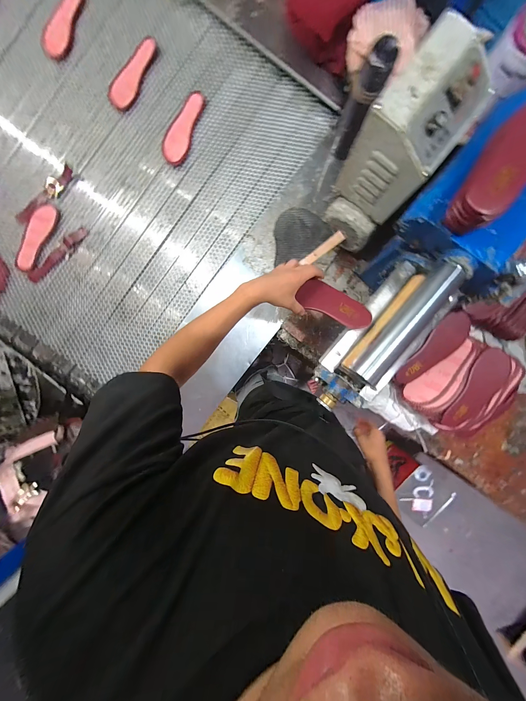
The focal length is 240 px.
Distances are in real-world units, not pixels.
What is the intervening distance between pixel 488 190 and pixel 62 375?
112.7cm

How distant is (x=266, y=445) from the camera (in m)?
0.309

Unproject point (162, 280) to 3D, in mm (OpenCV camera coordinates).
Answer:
(-327, -229, 796)

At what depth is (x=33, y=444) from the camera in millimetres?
622

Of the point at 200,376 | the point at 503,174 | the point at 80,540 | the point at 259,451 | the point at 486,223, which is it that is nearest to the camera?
the point at 80,540

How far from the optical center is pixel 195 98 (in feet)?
2.478

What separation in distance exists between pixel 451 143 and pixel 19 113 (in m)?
1.171

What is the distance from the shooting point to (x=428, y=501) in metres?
1.201

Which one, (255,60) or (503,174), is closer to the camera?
(503,174)

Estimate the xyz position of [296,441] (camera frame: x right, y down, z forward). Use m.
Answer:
(0.047, 0.127, 0.342)

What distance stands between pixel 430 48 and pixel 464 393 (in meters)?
0.674

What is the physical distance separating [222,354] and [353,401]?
16.19 inches

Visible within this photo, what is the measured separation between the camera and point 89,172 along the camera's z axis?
0.768 meters

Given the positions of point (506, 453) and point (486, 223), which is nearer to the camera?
point (486, 223)

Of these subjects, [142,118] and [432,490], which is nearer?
[142,118]

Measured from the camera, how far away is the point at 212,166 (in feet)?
2.542

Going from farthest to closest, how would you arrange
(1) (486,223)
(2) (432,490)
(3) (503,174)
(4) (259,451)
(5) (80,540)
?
(2) (432,490), (1) (486,223), (3) (503,174), (4) (259,451), (5) (80,540)

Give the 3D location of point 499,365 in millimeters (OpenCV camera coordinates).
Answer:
(584, 37, 605)

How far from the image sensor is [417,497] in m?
1.211

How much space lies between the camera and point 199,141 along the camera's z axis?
0.767 metres

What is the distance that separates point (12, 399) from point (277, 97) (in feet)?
3.931

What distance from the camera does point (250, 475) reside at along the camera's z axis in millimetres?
240

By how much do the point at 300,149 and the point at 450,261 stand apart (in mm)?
626
